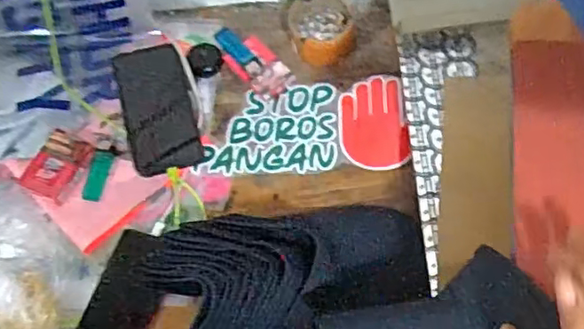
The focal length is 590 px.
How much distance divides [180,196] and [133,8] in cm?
26.8

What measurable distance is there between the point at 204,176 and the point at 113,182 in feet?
0.40

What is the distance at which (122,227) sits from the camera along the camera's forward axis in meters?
0.73

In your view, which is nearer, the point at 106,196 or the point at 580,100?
the point at 580,100

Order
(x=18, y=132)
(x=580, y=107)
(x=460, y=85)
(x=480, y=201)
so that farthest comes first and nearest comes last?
(x=18, y=132)
(x=460, y=85)
(x=480, y=201)
(x=580, y=107)

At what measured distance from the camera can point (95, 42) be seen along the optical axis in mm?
845

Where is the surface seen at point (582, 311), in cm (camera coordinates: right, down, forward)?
(18.0, 9.0, 34.0)

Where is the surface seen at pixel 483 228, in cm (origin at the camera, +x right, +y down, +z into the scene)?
(21.1, 6.9, 62.6)

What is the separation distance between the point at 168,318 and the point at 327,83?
1.216ft

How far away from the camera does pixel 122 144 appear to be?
77.8 centimetres

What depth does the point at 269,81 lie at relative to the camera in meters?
0.80

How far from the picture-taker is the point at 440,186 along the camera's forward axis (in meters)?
0.65

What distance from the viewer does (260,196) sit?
733 millimetres

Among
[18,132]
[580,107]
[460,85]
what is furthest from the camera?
[18,132]

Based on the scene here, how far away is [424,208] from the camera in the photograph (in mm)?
640

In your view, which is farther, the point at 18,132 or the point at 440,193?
the point at 18,132

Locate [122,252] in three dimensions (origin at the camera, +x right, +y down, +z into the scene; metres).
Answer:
(-0.192, 0.103, 0.708)

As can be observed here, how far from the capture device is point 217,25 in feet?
2.89

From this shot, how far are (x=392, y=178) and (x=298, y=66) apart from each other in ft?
0.75

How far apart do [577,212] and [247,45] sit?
498mm

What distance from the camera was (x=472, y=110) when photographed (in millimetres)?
693

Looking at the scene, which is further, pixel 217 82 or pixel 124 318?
pixel 217 82

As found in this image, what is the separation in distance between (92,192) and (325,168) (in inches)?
11.38
